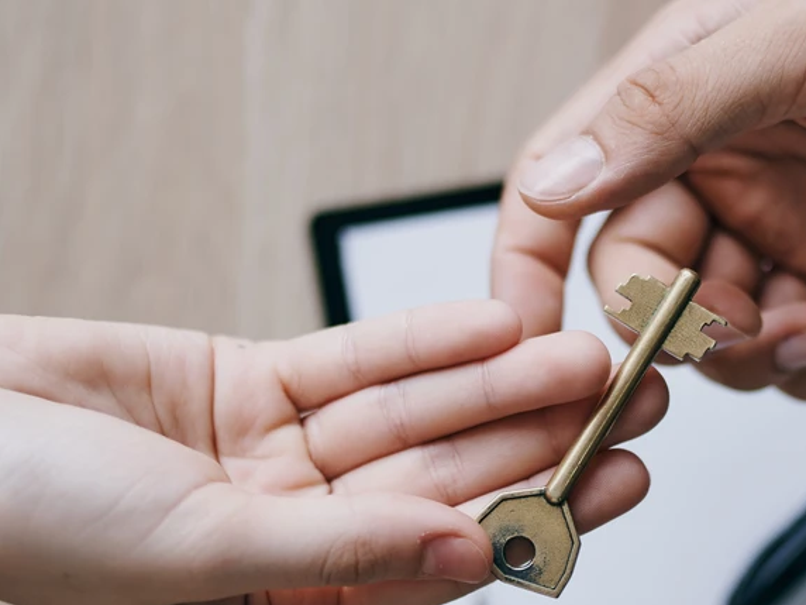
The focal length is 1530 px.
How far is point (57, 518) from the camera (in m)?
0.29
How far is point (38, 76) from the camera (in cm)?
40.9
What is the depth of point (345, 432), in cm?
33.3
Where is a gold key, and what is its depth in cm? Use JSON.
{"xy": [546, 511], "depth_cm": 30.6}
